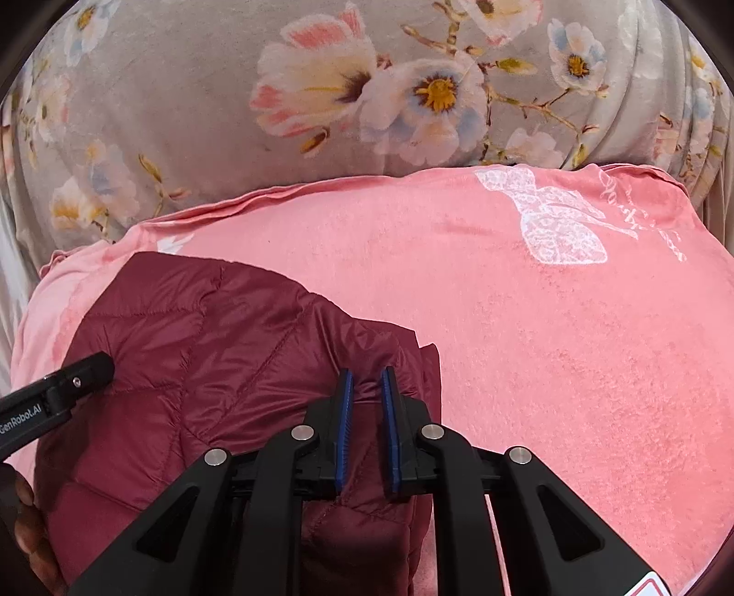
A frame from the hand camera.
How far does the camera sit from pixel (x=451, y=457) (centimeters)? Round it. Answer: About 6 centimeters.
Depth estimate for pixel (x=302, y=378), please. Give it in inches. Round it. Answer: About 5 inches.
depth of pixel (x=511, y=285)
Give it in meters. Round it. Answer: About 0.23 meters.
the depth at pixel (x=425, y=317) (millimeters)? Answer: About 217 millimeters.
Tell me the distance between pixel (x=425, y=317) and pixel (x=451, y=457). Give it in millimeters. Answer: About 157 millimeters.
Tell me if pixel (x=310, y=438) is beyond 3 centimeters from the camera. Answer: Yes.
